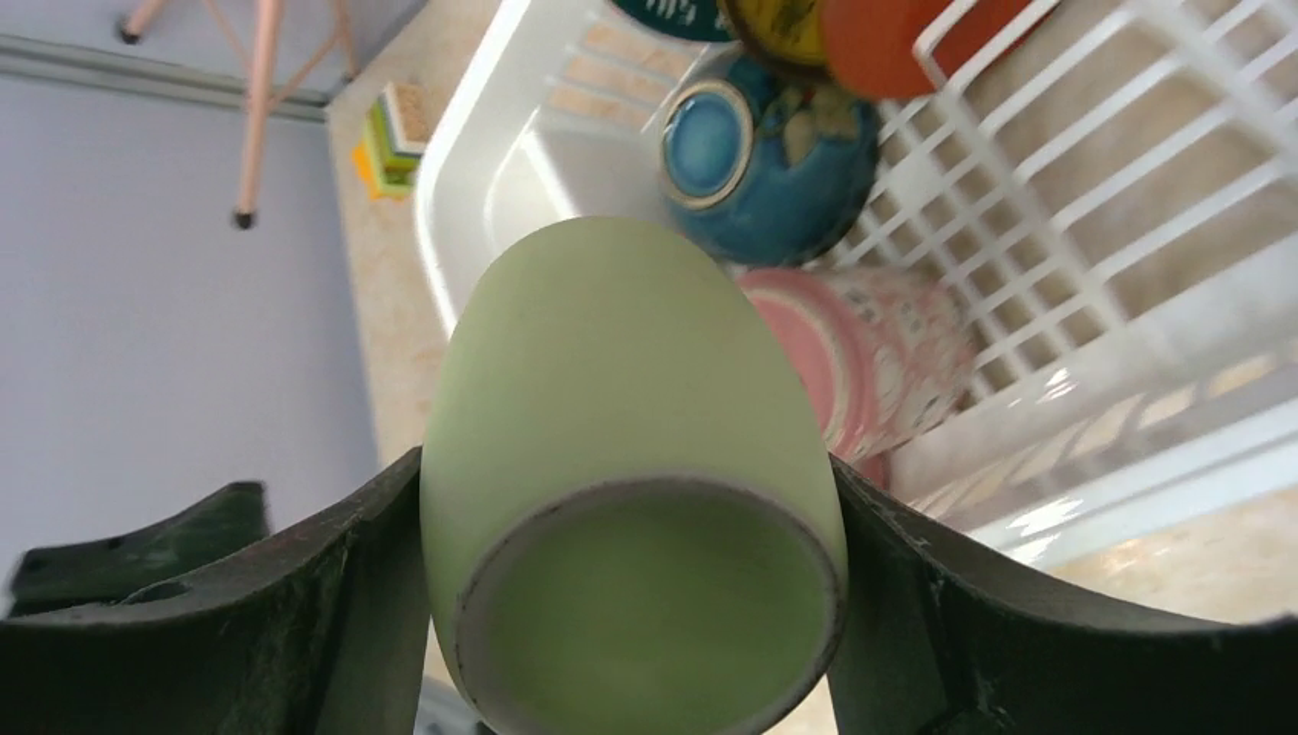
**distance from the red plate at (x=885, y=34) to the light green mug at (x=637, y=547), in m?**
approx. 0.259 m

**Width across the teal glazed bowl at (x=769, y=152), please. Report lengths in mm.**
approx. 108 mm

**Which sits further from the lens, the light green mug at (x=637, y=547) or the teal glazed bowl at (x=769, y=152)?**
the teal glazed bowl

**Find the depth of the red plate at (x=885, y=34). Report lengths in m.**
approx. 0.268 m

